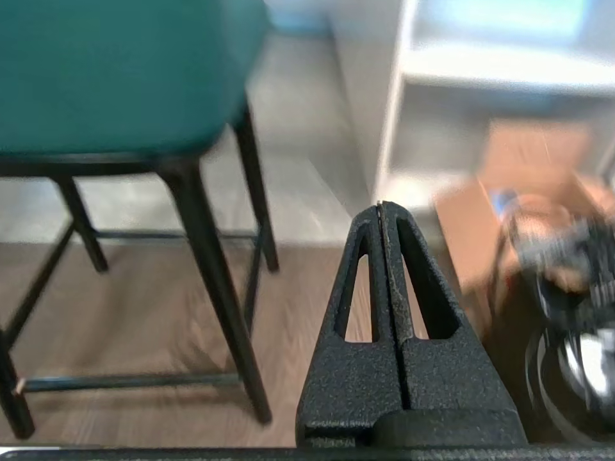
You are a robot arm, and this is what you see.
Q: Where along the depth axis is the teal stool located at (82, 70), counting from the camera? A rough figure will do.
A: Roughly 31 centimeters from the viewpoint.
Q: The surface at (598, 392) vs the surface at (463, 25): is the first one nearer the camera? Yes or no?
A: Yes.
Q: depth from camera for the surface at (34, 167)
A rough figure will do.
A: Approximately 38 centimeters.
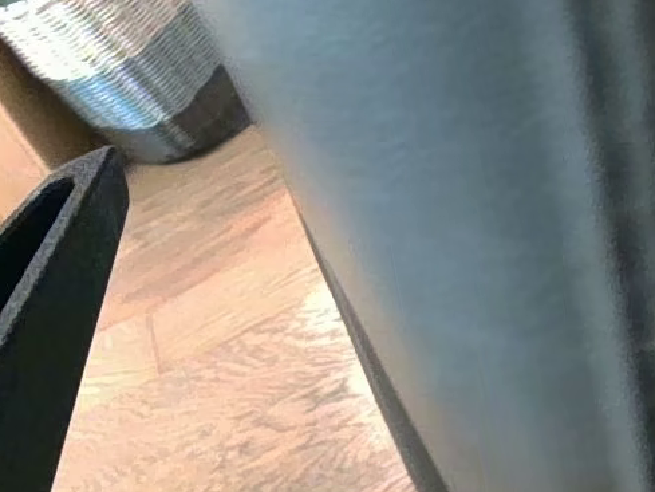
Q: Where along the depth axis is the wicker basket located at (117, 48), counting from the camera? A rough figure will do.
A: Roughly 122 centimeters from the viewpoint.
Q: The surface at (39, 8) vs the surface at (311, 380): is the first one nearer the camera? Yes or no?
A: No.
Q: depth from camera for the surface at (216, 382)
A rough figure will do.
A: Approximately 108 centimeters.
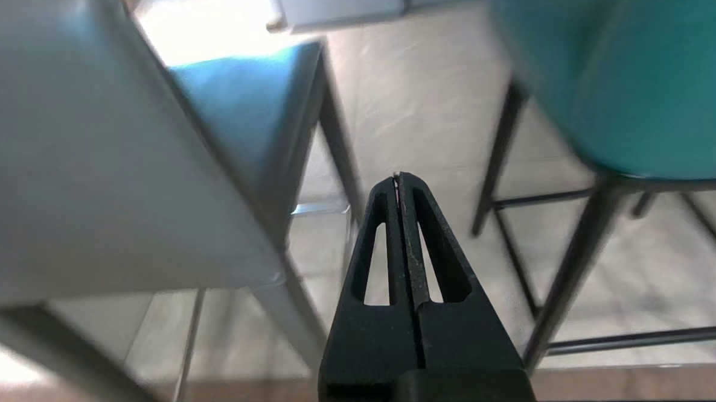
Q: Where along the depth axis is the grey stool located at (99, 163), counting from the camera? A rough figure will do.
A: Roughly 25 centimeters from the viewpoint.
Q: The surface at (177, 358) vs the surface at (706, 157): is the first one nearer the camera? Yes or no?
A: No.
Q: depth from camera for the surface at (595, 105)
A rough figure will do.
A: Approximately 33 centimeters.
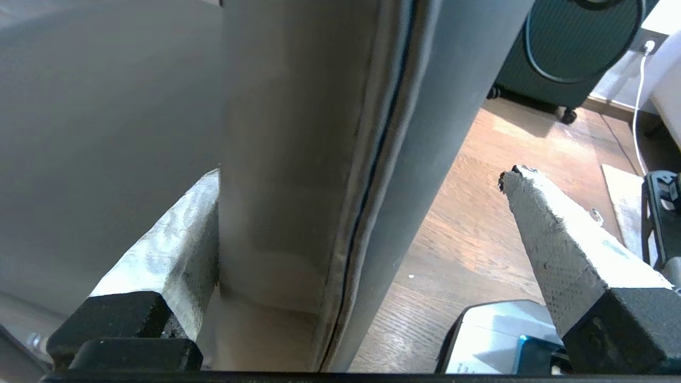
Q: Where along the depth axis is the surface at (522, 152), counting from the camera? A rough figure will do.
A: Roughly 129 centimeters from the viewpoint.
Q: The surface at (641, 59) vs the surface at (625, 198): is the first one nearer the camera? Yes or no?
A: No.
Q: depth from camera for the surface at (456, 197)
A rough figure will do.
A: Approximately 112 centimeters.
